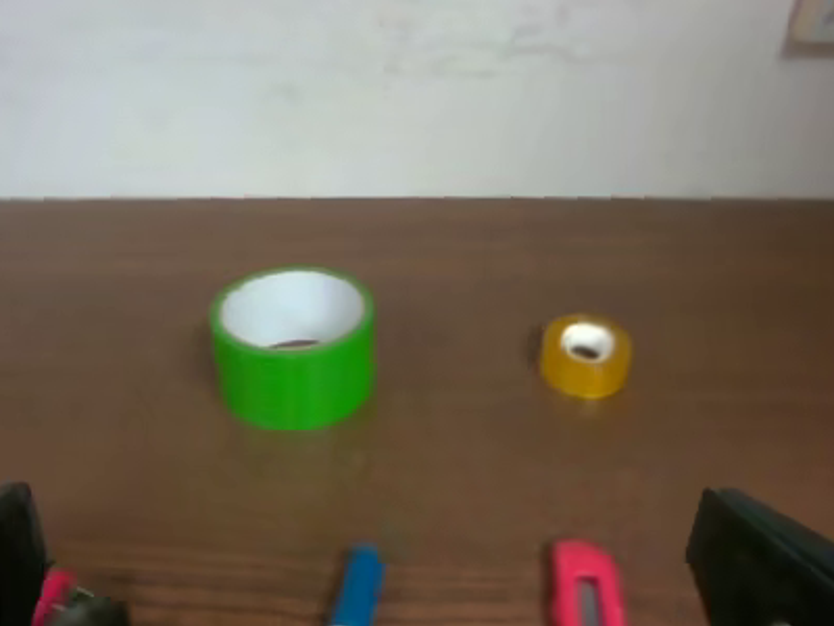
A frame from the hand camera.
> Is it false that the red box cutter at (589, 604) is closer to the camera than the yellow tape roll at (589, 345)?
No.
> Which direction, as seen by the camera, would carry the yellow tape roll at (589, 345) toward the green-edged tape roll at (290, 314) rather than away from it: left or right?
Left.
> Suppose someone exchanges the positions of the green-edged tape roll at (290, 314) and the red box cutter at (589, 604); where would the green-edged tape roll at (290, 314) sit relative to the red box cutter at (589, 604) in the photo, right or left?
Right.
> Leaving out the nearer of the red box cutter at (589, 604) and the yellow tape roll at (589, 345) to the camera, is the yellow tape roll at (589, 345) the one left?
Yes.
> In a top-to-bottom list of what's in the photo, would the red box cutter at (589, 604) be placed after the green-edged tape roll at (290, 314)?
Yes.
